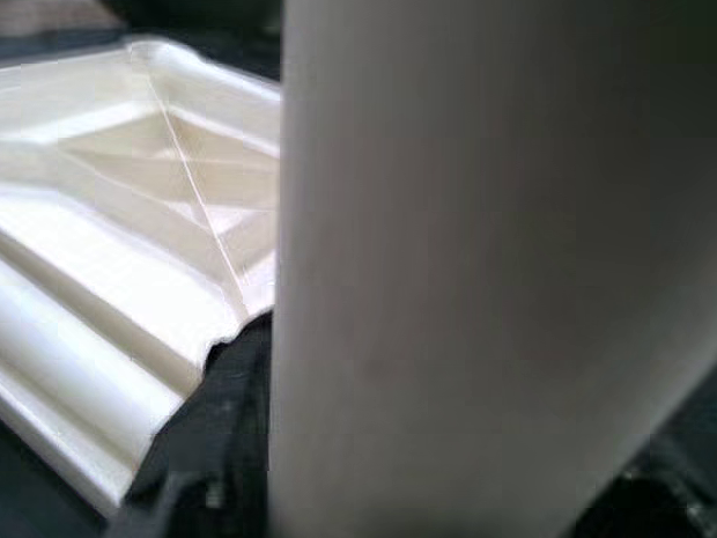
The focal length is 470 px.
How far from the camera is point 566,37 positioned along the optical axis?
4.3 cm

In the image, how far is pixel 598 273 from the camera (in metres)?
0.048

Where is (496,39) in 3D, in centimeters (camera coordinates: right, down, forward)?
(1.3, -2.1, 4.4)

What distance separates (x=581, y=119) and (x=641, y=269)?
16mm

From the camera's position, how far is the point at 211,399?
6.4 centimetres

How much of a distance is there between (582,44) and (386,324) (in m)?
0.034

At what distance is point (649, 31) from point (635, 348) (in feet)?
0.104

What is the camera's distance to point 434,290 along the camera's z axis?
0.169ft

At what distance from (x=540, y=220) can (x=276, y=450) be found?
4.3cm

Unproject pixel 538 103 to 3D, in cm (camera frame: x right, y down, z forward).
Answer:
(1.7, -1.6, 4.5)

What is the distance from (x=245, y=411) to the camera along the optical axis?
0.062 m

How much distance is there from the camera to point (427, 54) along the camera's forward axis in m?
0.045

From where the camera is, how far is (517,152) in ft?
0.150

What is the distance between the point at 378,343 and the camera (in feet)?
0.183

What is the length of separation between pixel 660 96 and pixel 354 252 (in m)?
0.033

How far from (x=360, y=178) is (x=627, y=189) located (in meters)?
0.026

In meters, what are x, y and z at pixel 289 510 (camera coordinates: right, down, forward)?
(-0.009, 0.031, 0.061)

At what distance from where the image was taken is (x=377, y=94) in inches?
1.87
